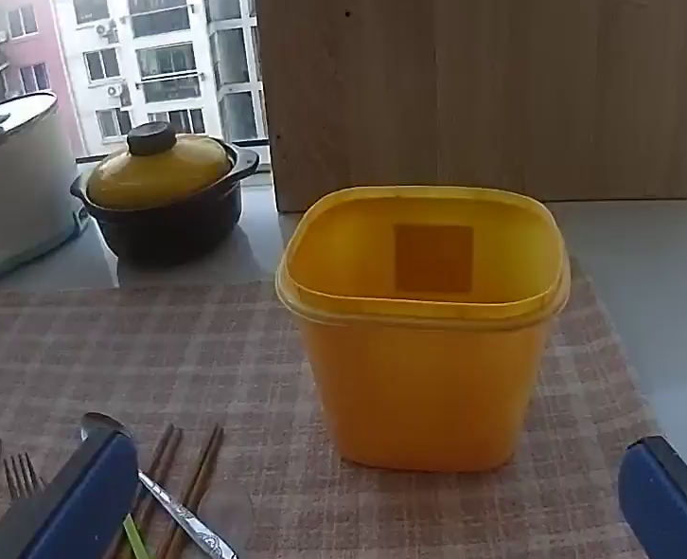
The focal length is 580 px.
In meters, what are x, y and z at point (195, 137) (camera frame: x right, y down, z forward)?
(-0.153, -0.144, 0.571)

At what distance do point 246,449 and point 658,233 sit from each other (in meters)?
0.454

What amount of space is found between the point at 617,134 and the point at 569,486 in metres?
0.403

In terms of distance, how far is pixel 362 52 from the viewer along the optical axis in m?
0.539

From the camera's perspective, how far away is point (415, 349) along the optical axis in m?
0.270

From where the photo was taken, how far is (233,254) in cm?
56.8

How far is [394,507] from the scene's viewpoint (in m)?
0.327

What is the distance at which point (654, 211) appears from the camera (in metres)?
0.576

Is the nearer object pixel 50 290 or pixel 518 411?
pixel 518 411

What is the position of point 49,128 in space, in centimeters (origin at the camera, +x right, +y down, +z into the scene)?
(-32.2, -16.1, 56.1)

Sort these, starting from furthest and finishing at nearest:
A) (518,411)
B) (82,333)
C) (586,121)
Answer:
(586,121) > (82,333) > (518,411)

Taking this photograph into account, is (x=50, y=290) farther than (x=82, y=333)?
Yes

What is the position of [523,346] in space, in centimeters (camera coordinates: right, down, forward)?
(8.5, 3.2, 26.5)

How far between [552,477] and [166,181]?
0.408 metres

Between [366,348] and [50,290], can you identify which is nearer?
[366,348]

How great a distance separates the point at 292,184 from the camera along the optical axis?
612 millimetres

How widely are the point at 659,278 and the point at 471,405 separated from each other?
0.988 feet

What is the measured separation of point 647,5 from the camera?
1.611 feet

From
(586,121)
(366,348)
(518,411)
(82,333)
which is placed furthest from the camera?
(586,121)

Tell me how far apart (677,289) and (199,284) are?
438 millimetres

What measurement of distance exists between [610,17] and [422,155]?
0.249 metres

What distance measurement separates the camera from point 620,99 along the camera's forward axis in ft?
1.782

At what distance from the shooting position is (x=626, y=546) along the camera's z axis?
0.920ft
